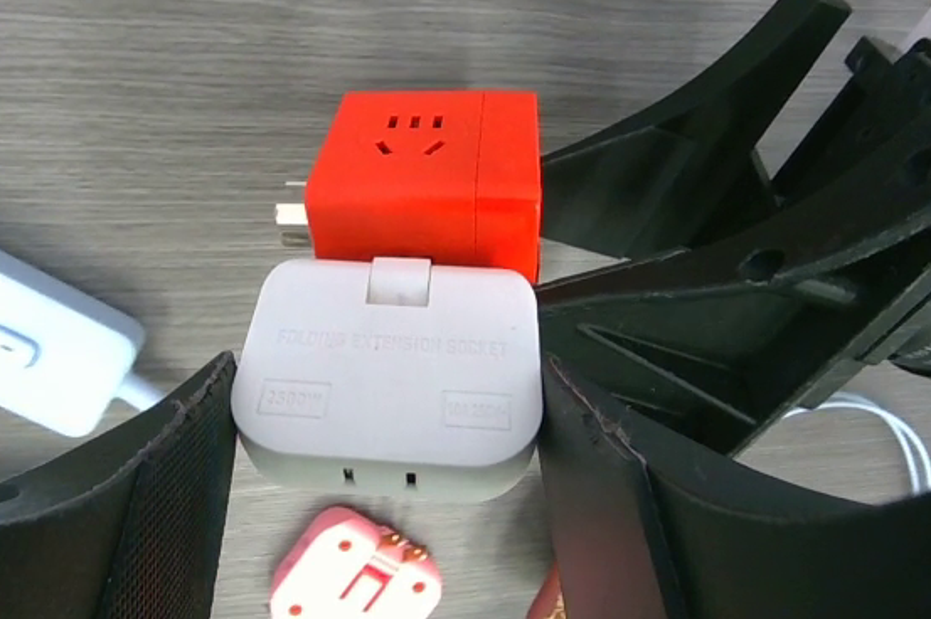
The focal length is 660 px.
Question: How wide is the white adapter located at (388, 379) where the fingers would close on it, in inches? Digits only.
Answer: 2.5

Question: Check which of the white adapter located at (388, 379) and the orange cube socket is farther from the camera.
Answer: orange cube socket

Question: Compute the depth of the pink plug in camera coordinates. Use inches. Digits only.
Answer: 11.1

